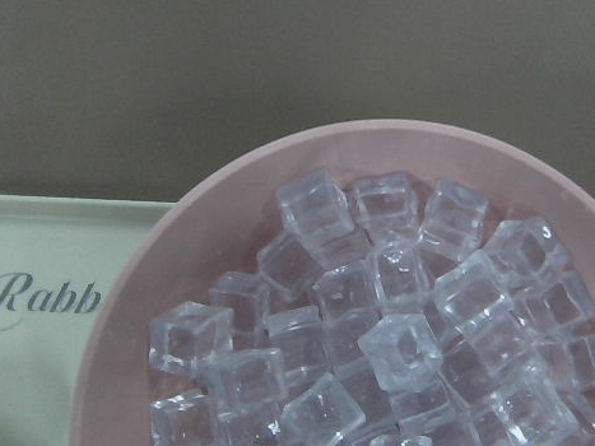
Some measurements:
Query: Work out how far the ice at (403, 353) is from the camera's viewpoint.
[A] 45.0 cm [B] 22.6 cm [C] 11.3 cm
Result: B
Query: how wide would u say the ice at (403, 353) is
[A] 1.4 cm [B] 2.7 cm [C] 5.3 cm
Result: B
